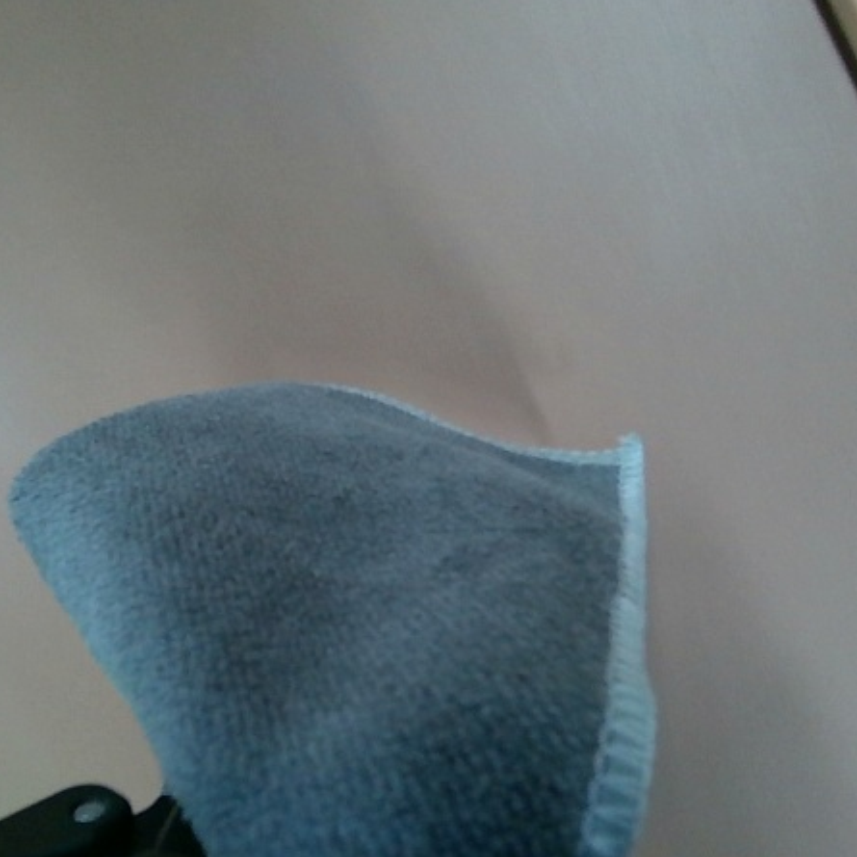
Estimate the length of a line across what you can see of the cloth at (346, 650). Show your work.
Actual size ≈ 10.0 cm
Edge pixels: (95, 657), (644, 642)
Apparent size = sqrt((644 - 95)^2 + (657 - 642)^2) = 549 px
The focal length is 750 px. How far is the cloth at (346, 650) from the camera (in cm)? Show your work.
Distance from the camera = focal length * actual size / apparent size = 750 * 10.0 / 549 = 13.7 cm
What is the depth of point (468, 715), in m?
0.12
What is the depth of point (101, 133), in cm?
28.4
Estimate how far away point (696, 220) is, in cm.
21.9
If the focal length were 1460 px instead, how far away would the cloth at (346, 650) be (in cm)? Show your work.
Distance from the camera = focal length * actual size / apparent size = 1460 * 10.0 / 549 = 26.6 cm
